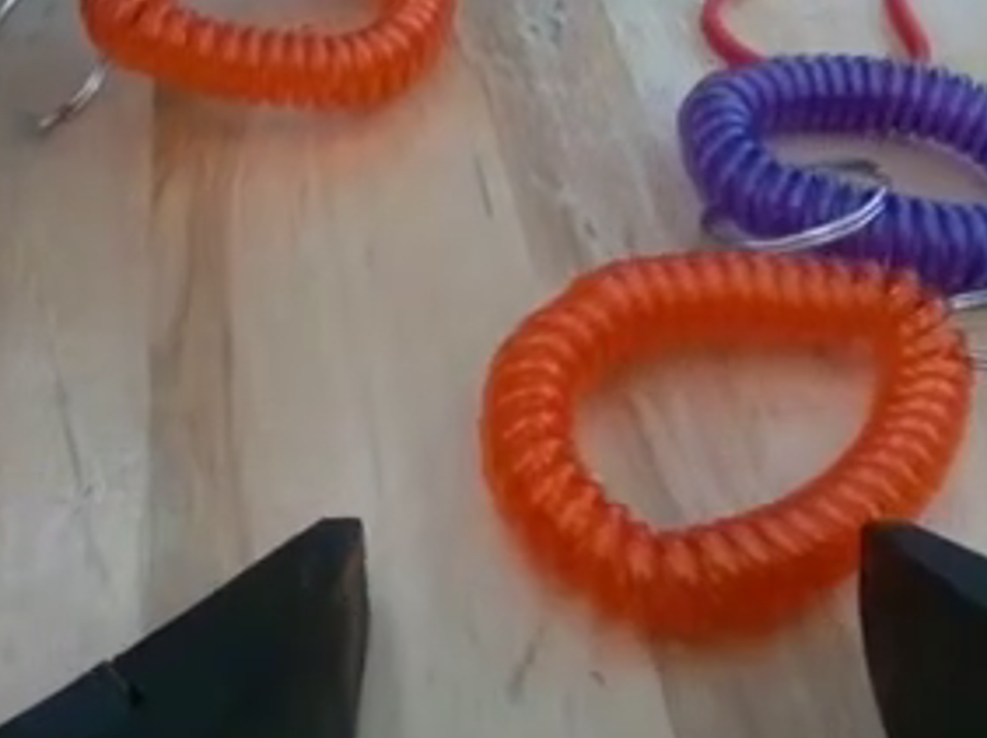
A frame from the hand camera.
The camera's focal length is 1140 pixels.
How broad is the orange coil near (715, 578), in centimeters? About 5.0 cm.
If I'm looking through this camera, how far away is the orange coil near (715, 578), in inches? About 4.3 in.
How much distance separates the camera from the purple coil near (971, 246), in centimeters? About 14.0 cm.
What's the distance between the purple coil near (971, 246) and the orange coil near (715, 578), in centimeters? About 6.0 cm.
